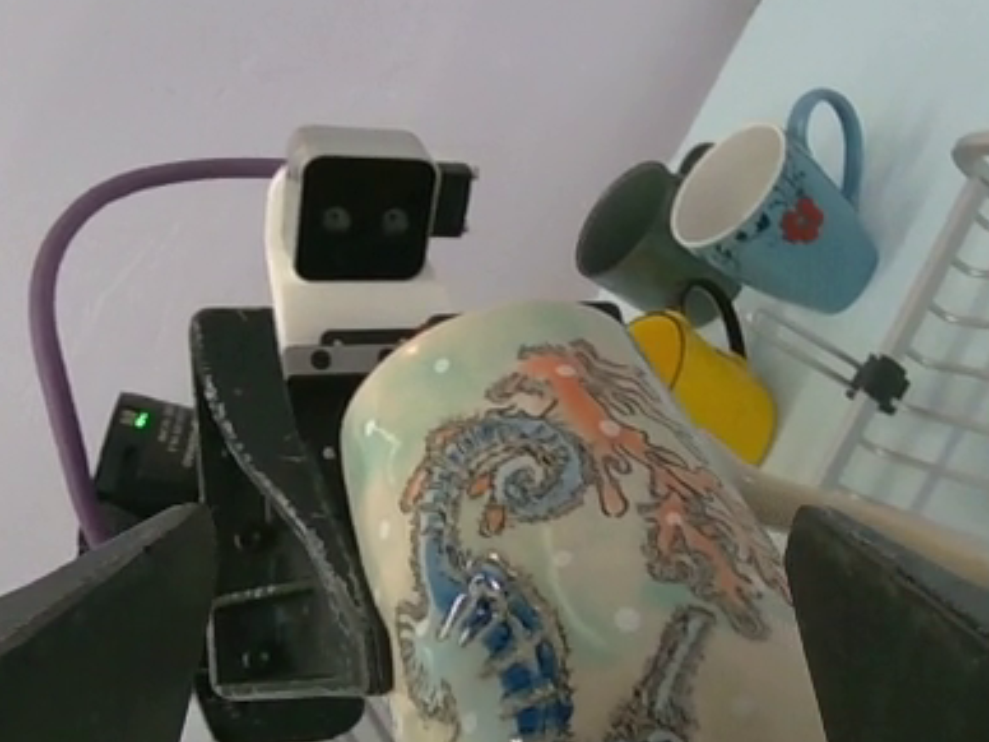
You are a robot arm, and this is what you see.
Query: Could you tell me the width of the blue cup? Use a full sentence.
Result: The breadth of the blue cup is about 0.105 meters.
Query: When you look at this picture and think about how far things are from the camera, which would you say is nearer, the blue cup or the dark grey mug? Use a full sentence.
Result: When the blue cup and the dark grey mug are compared by distance to the camera, the closer is the blue cup.
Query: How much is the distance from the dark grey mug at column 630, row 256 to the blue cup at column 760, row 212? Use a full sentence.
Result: distance from the dark grey mug at column 630, row 256 to the blue cup at column 760, row 212 is roughly 0.130 meters
